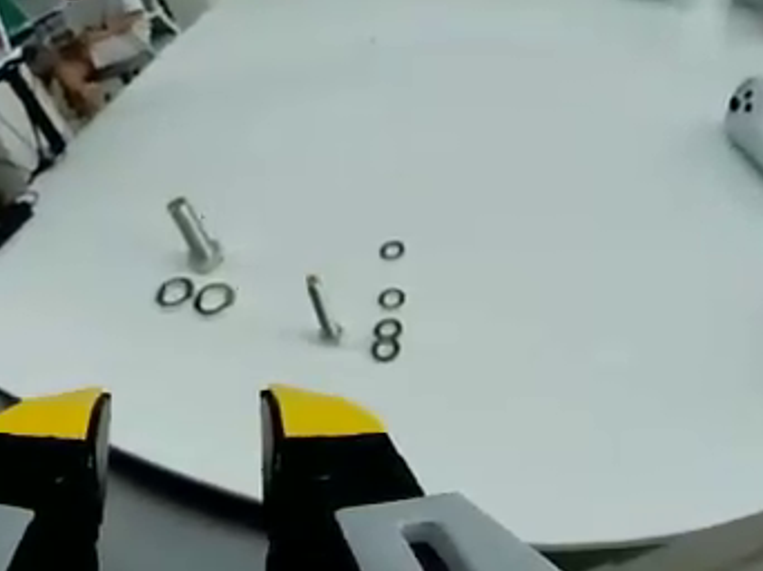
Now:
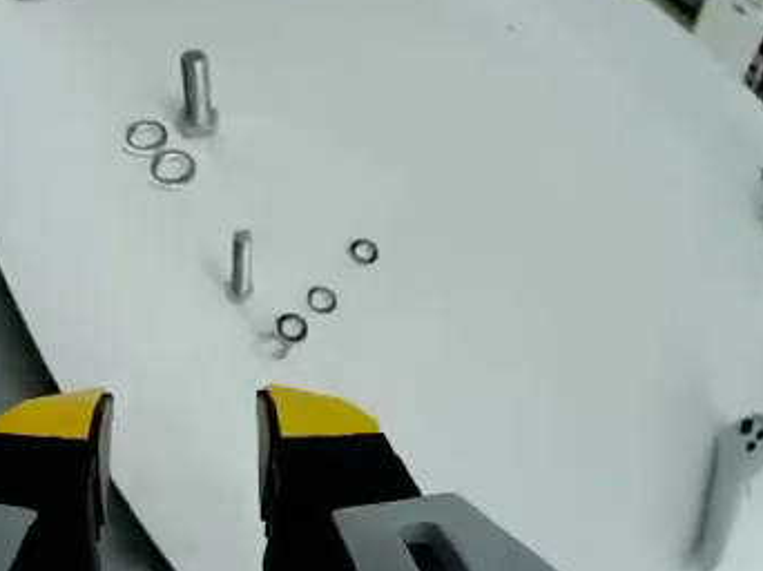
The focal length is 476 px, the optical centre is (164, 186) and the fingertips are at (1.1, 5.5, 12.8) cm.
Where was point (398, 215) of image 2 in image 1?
[398, 213]
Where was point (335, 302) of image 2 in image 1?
[403, 295]
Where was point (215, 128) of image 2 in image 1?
[222, 253]
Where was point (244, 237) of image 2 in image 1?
[314, 281]
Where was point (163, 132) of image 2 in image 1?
[187, 281]
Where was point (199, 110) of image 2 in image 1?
[203, 246]
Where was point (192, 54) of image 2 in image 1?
[175, 203]
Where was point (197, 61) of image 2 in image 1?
[181, 206]
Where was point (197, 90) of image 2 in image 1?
[193, 230]
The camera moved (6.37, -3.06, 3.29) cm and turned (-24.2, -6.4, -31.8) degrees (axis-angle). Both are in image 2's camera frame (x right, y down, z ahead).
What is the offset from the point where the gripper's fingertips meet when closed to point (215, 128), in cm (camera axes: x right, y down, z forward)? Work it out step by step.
Match in image 1: (222, 253)
Lens distortion: small
Corrected for the turn = (222, 253) rotated by (24.2, 6.4, 31.8) degrees = (287, 95)
Parallax in x = 287 - 215 = 72 px
Pixels from centre = 287 - 164 = 123 px
Depth = (focal length × move right - pixels from centre × move ahead) / parallax = (476 × 6.37 - 123 × 3.29) / 72 = (3032.12 - 404.67) / 72 = 2627.45 / 72 = 36.5 cm
Right of the camera = (x - centre x) × depth / focal length = (215 - 164) × 36.5 / 476 = 3.9 cm
Down from the camera = (y - centre y) × depth / focal length = (128 - 186) × 36.5 / 476 = -4.4 cm
From the fingertips = (right, down, depth) - fingertips = (3.9, -4.4, 36.5) - (1.1, 5.5, 12.8) = (2.8, -9.9, 23.7) cm
Between the fingers? no
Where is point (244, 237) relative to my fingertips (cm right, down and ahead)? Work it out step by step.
Match in image 1: (314, 281)
Lens distortion: small
Corrected for the turn = (314, 281) rotated by (24.2, 6.4, 31.8) degrees = (348, 168)
Parallax in x = 348 - 244 = 104 px
Pixels from centre = 348 - 164 = 184 px
Depth = (focal length × move right - pixels from centre × move ahead) / parallax = (476 × 6.37 - 184 × 3.29) / 104 = (3032.12 - 605.36) / 104 = 2426.76 / 104 = 23.3 cm
Right of the camera = (x - centre x) × depth / focal length = (244 - 164) × 23.3 / 476 = 3.9 cm
Down from the camera = (y - centre y) × depth / focal length = (237 - 186) × 23.3 / 476 = 2.5 cm
From the fingertips = (right, down, depth) - fingertips = (3.9, 2.5, 23.3) - (1.1, 5.5, 12.8) = (2.8, -3.0, 10.5) cm
Between the fingers? no
